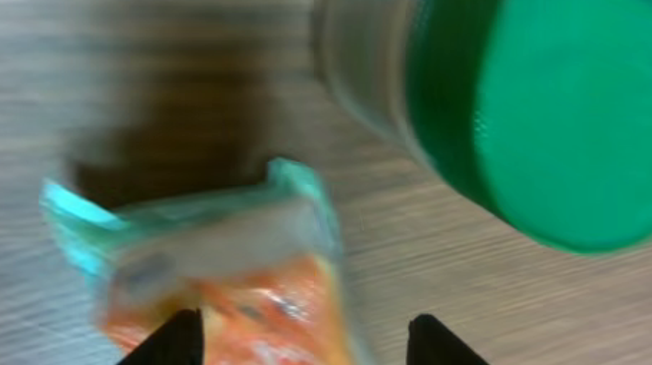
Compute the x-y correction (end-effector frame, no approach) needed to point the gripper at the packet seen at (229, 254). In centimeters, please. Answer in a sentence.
Lining the jaws up with the packet seen at (229, 254) requires a translation of 1.8 centimetres to the left and 1.0 centimetres up.

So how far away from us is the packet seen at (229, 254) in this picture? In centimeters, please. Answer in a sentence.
The distance from the camera to the packet seen at (229, 254) comes out to 10.4 centimetres.

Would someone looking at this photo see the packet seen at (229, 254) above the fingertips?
Yes.

